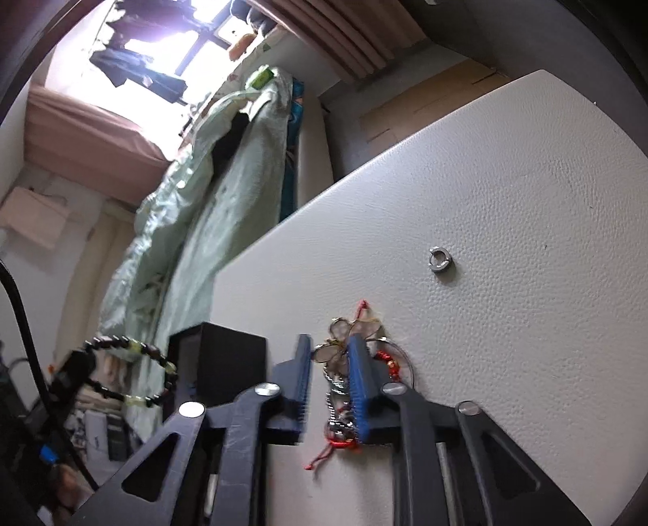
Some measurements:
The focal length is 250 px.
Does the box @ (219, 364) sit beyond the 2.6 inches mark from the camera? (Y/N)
Y
